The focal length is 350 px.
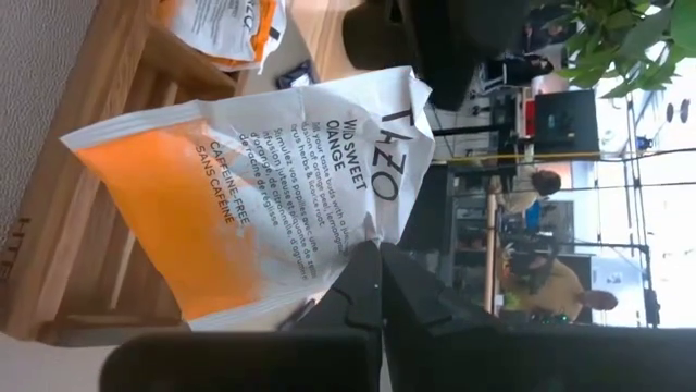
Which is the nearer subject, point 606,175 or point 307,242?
point 307,242

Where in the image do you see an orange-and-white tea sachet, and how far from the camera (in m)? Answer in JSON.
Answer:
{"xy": [272, 186], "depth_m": 0.101}

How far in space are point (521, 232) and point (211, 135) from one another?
3297 millimetres

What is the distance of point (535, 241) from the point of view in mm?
2948

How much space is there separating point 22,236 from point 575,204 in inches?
139.94

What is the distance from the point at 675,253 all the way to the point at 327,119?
149.86 inches

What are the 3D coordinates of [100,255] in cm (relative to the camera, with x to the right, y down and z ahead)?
(-14.0, 3.3, 20.0)

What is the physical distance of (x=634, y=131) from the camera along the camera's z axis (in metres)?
3.002

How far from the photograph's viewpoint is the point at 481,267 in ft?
9.057

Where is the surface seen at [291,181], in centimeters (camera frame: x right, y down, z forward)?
(-1.5, -0.5, 10.1)

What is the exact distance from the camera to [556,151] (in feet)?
9.192

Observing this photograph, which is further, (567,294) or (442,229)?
(567,294)

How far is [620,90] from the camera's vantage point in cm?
42.4

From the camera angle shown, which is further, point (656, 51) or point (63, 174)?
point (656, 51)

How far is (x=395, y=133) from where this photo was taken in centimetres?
10.1

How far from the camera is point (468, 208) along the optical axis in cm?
287.7

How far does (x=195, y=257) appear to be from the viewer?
107 mm

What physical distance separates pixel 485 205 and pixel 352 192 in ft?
9.389
